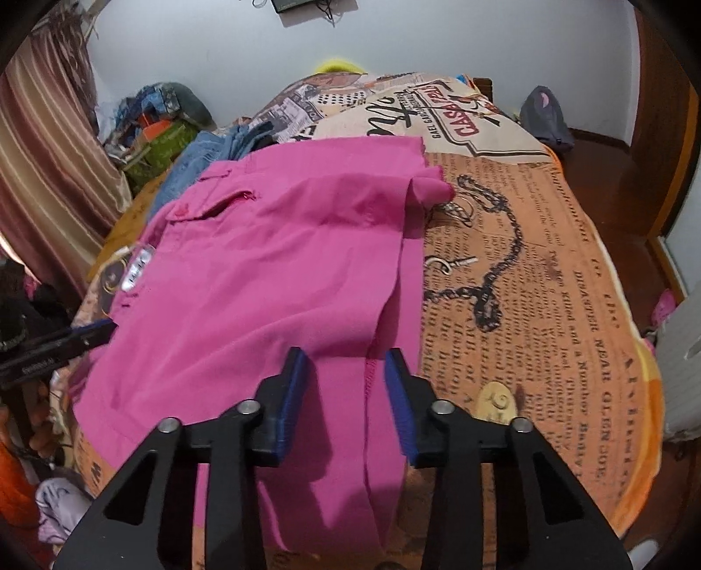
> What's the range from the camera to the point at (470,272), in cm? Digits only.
18.3
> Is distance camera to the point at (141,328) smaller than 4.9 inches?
no
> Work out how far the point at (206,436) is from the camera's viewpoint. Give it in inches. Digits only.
2.6
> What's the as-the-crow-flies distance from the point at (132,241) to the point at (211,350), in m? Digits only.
0.715
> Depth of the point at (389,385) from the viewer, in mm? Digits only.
105
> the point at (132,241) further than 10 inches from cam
yes
